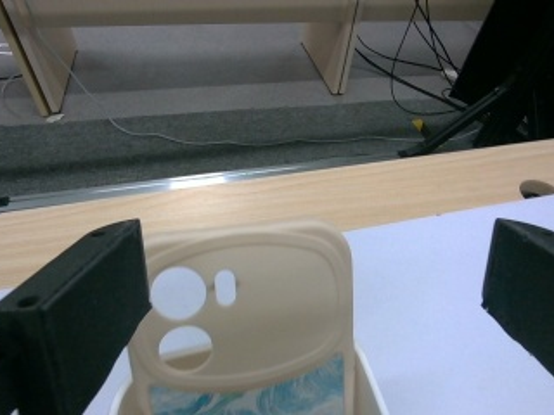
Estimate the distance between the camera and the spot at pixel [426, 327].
around 0.264m
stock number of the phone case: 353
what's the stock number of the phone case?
the phone case's stock number is 353.
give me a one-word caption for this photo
gripping
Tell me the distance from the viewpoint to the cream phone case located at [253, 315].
around 0.135m
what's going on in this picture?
a beige phone case with a blue swirly pattern stands in a white holder on a table, between two black gripper fingers.
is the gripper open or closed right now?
the gripper is open.
